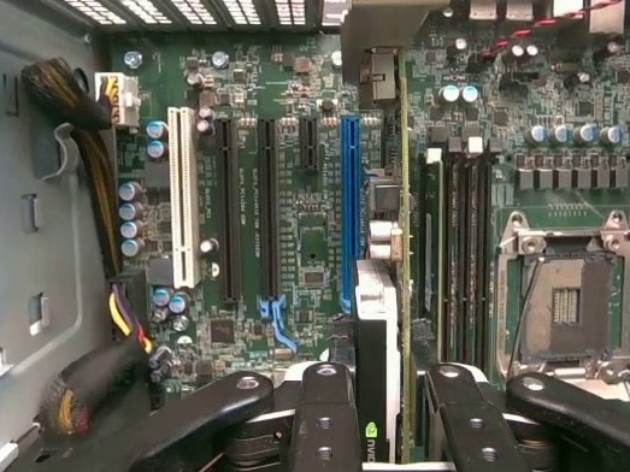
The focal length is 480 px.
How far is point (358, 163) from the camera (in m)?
0.24
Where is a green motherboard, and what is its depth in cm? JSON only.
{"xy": [311, 260], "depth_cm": 24.4}
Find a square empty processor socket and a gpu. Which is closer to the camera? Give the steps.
Square empty processor socket: pixel (563, 307), depth ≈ 25.5 cm
Gpu: pixel (377, 340), depth ≈ 12.6 cm
Comparison: 12.6 < 25.5
Answer: gpu
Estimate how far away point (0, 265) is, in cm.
15.9
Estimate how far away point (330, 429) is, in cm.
8.2
